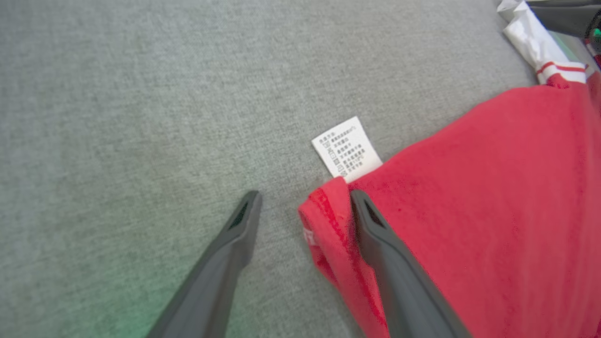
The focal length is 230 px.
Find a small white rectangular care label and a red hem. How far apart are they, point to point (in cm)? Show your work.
Small white rectangular care label: pixel (347, 149), depth ≈ 11.0 cm
Red hem: pixel (324, 220), depth ≈ 8.6 cm
Offset across the image ≈ 3.1 cm
Depth offset = 11.0 − 8.6 = 2.4 cm
Total distance = √(offset across the image² + depth offset²) = √(3.1² + 2.4²) = 3.9 cm
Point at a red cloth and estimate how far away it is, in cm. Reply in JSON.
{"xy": [470, 211], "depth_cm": 11.7}
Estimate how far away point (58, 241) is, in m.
0.072
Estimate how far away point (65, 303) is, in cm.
6.9
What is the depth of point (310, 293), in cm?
9.1
